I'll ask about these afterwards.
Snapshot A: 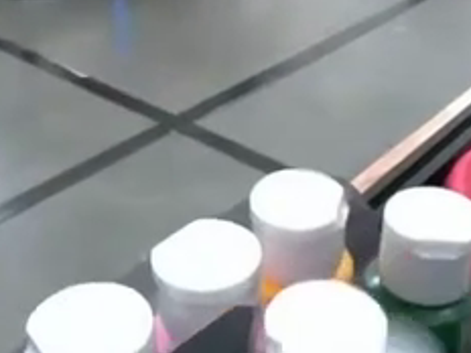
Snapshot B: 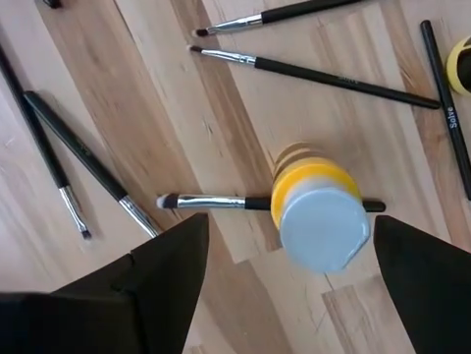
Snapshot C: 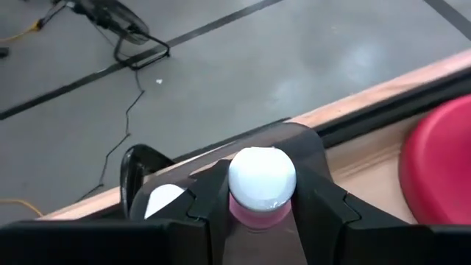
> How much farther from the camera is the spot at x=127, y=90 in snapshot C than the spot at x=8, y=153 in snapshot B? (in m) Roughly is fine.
1.3
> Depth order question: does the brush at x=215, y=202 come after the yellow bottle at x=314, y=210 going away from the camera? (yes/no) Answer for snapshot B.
Yes.
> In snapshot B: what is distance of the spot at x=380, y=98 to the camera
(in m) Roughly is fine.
0.2
